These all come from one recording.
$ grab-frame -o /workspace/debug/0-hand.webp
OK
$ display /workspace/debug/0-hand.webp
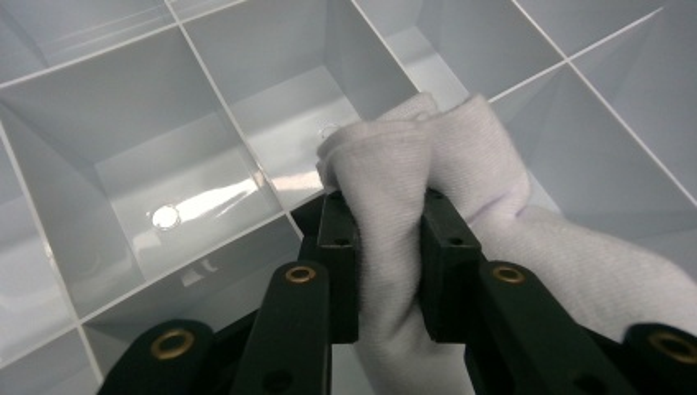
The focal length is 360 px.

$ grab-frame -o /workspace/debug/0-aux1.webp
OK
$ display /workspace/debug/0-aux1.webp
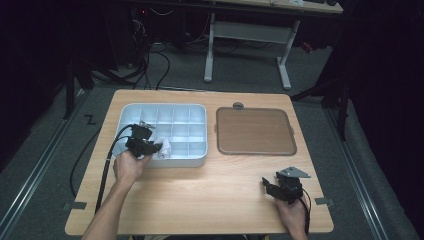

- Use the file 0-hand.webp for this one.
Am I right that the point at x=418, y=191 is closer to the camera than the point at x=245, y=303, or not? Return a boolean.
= true
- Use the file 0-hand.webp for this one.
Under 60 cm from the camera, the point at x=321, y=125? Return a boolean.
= true
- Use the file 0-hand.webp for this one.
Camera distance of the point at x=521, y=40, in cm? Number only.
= 24.0
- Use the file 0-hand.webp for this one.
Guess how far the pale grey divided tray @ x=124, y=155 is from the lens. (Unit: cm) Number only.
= 23.2
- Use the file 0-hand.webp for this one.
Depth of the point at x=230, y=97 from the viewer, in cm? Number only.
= 25.0
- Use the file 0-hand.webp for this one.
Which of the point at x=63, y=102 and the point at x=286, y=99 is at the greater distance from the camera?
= point at x=286, y=99
